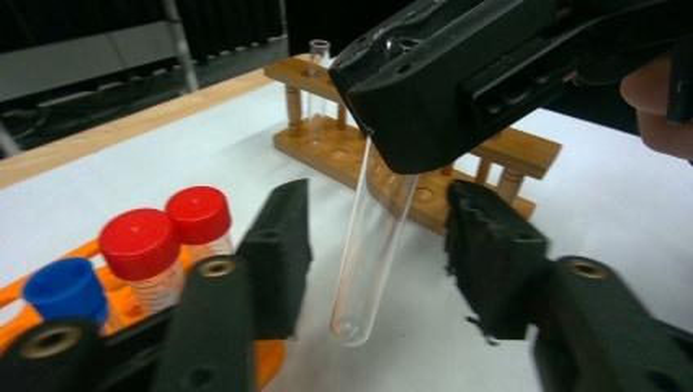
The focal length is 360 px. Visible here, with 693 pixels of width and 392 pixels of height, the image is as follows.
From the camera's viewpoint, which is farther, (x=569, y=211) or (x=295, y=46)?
(x=295, y=46)

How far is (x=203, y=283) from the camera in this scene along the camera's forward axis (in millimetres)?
66

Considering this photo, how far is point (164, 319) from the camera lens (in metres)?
0.067

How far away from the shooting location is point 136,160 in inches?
13.64

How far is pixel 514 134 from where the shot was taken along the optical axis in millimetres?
229

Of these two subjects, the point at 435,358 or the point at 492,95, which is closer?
the point at 492,95

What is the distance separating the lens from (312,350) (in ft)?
0.674

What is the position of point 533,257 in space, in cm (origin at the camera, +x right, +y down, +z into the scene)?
(3.7, 1.2, 7.1)

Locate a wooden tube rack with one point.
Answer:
(492, 155)

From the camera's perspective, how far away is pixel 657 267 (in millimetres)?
256

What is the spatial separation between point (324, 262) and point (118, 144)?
0.271 m

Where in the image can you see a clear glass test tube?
[371,237]

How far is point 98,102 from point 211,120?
5.897ft

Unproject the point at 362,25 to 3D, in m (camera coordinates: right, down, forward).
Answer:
(0.053, -0.581, 1.199)

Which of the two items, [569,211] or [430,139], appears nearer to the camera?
[430,139]

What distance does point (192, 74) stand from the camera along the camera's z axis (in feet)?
5.505

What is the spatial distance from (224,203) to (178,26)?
5.740 feet

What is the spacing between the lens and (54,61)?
1.327m

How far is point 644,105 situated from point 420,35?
85mm
